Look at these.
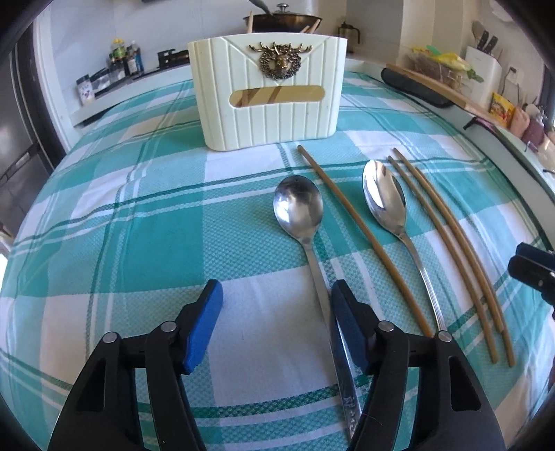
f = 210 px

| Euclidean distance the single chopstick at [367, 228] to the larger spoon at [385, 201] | 1 inch |
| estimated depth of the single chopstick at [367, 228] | 6 inches |
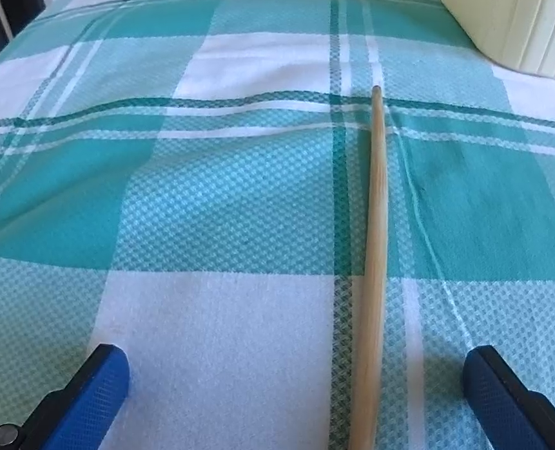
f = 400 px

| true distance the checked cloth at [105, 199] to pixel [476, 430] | 6 inches |
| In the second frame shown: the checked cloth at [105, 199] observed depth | 6 inches |
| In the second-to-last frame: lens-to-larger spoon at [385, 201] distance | 6 inches |
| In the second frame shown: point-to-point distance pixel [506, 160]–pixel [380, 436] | 5 inches |
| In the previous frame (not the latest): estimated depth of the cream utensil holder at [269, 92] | 7 inches |
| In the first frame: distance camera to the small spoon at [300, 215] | 6 inches |
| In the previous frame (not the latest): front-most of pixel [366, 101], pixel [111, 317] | pixel [111, 317] |
